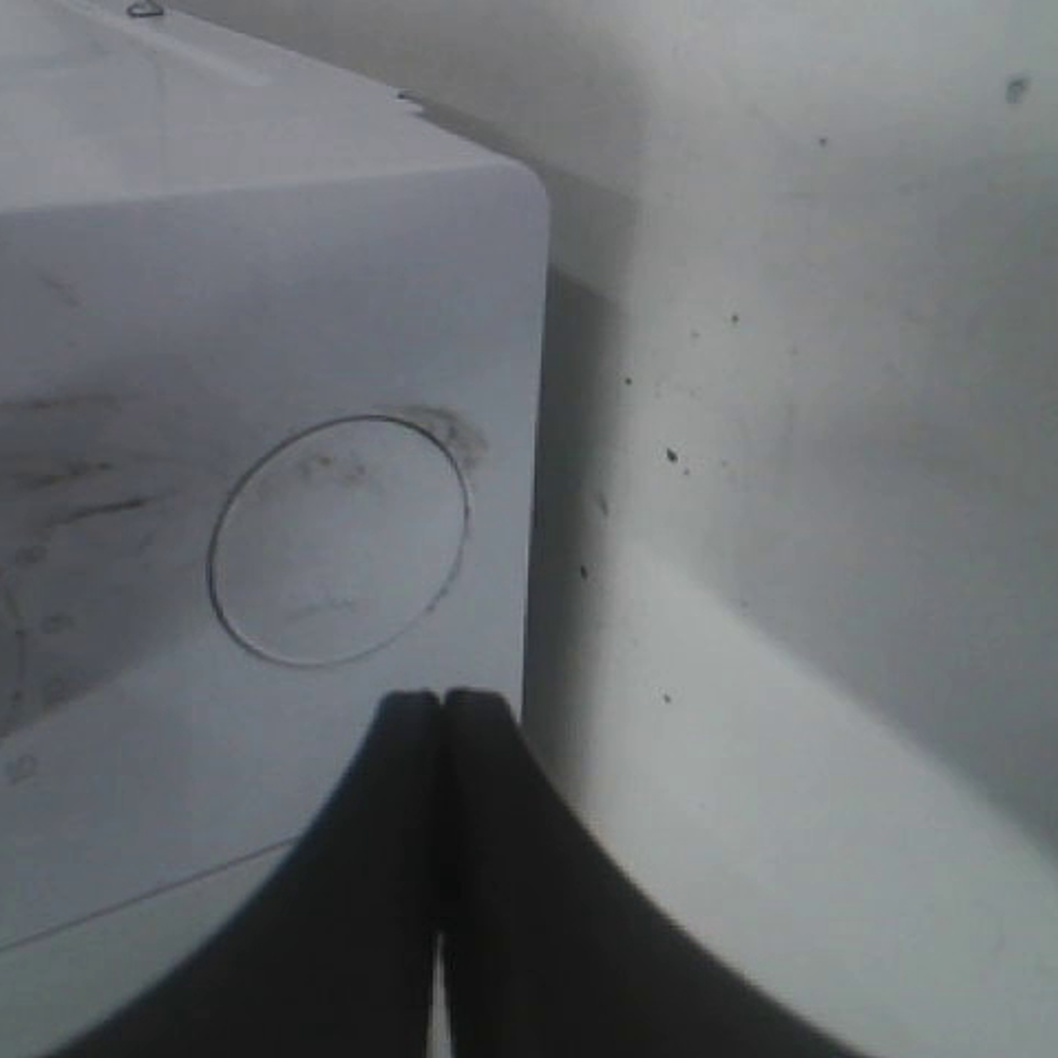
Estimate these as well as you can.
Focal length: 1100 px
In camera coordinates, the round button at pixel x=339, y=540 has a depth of 13.9 cm.
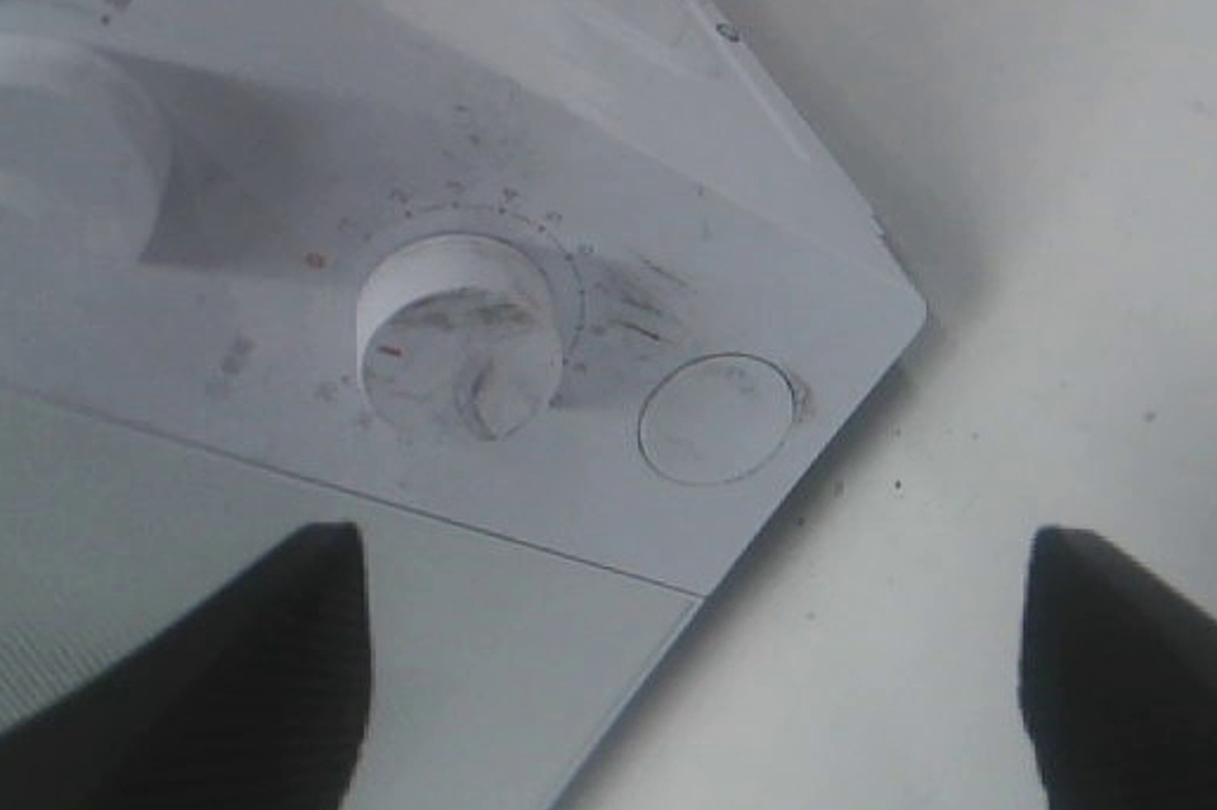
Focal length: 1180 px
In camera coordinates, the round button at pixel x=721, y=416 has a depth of 25.6 cm.
